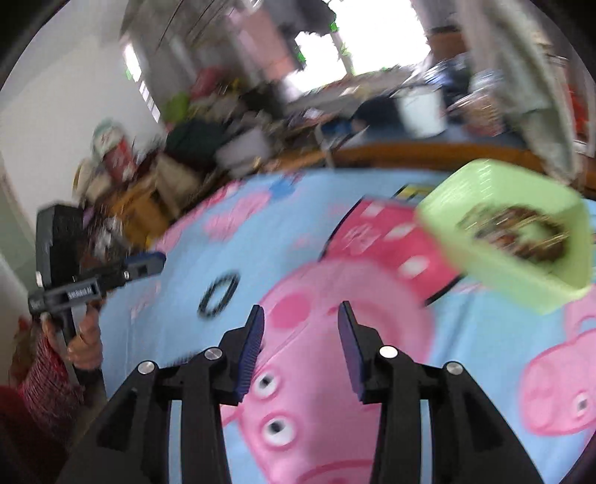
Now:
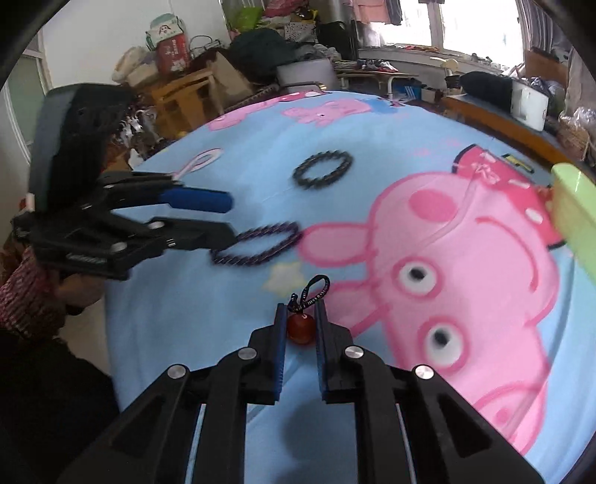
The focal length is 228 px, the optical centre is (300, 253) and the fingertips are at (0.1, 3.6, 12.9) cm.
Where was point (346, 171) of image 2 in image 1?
[234, 291]
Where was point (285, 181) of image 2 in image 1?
[195, 313]
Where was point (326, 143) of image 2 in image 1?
[224, 264]
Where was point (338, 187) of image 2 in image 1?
[225, 312]
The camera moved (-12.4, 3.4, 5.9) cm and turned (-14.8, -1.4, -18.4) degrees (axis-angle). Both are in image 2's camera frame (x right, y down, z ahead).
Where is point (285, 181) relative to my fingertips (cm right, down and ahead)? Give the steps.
In image 1: (195, 313)
Lens distortion: too large to triangulate
Depth ~ 22.0 cm
Right of the camera ~ -1.5 cm
Down from the camera ~ -7.2 cm
From the fingertips = (right, down, depth) - fingertips = (-1.5, -7.2, 22.0) - (0.1, 3.6, 12.9) = (-1.6, -10.8, 9.1) cm
Between the fingers? no
